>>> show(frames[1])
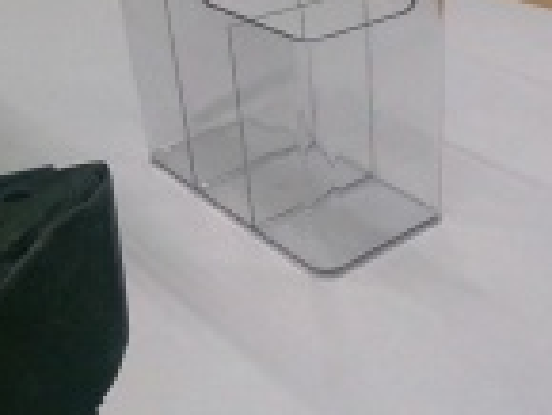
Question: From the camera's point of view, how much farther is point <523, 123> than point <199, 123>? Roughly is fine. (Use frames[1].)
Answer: around 5 cm

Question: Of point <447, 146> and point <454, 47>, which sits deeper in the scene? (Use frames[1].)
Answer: point <454, 47>

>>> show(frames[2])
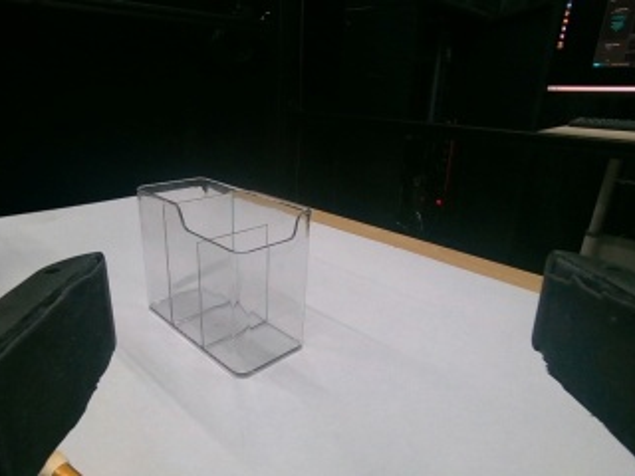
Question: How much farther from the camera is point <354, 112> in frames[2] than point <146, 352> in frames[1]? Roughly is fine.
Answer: 149 cm

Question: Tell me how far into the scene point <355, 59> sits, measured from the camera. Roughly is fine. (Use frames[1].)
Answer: around 25 cm

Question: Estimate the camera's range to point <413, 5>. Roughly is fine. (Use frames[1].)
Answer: around 26 cm

